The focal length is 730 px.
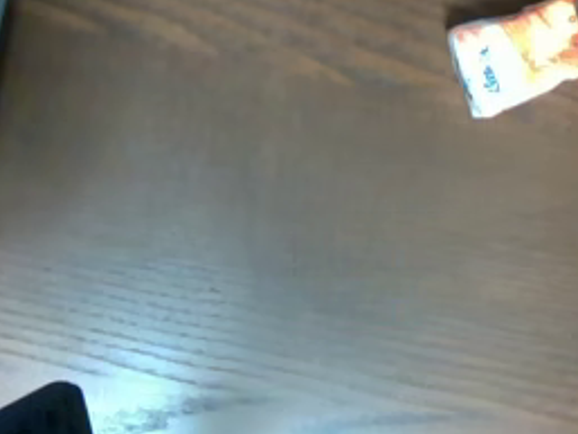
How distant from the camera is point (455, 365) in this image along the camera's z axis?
1.400ft

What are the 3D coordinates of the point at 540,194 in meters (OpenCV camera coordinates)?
(0.150, -0.013, 0.419)

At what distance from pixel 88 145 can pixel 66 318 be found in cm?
9.3

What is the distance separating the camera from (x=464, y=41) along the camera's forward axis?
0.38 metres

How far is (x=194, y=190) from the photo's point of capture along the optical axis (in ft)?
1.36

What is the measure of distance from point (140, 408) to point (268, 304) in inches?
3.42

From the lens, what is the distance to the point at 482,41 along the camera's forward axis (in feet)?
1.24

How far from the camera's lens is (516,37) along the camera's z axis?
1.229ft

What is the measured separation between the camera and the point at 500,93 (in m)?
0.38

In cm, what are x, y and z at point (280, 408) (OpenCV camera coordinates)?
(-0.3, 10.7, 42.7)

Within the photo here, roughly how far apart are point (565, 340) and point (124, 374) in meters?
0.25

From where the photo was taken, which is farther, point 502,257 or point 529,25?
point 502,257

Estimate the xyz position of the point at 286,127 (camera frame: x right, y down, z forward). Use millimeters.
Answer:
(0, -50, 413)

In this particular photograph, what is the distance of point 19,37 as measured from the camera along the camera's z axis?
407 millimetres

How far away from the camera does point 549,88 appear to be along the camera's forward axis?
38.3cm

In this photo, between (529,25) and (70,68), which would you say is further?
(70,68)

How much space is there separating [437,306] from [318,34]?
171 millimetres

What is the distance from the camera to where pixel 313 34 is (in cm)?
40.9

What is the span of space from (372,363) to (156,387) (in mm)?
118

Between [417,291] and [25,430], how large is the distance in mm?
346
